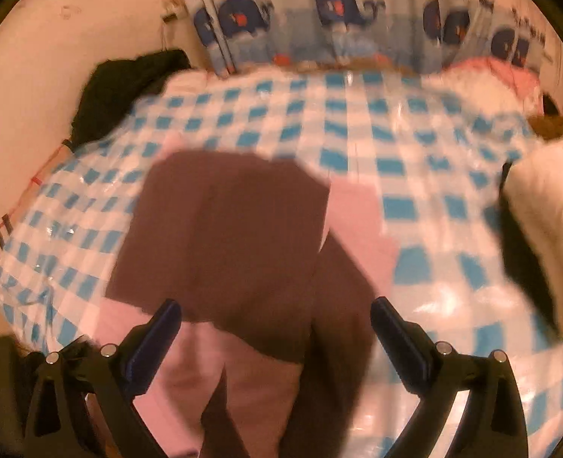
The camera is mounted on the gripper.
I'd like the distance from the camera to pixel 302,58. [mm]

roughly 774 mm

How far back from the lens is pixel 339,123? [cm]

roughly 47.9 cm

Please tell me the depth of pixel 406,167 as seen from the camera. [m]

roughly 0.371 m

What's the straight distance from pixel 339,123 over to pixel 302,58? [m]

roughly 0.555 m

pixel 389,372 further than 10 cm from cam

yes

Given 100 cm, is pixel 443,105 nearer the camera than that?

yes

